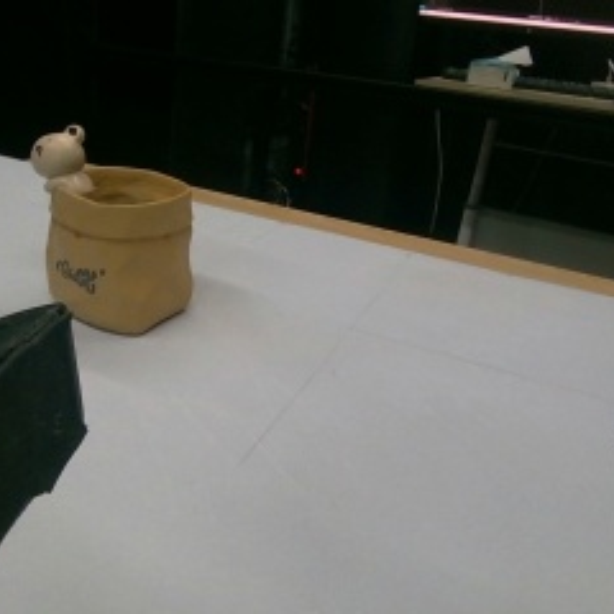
the pot grip opening: 3.1 inches.
range to the pot: 11.5 inches.
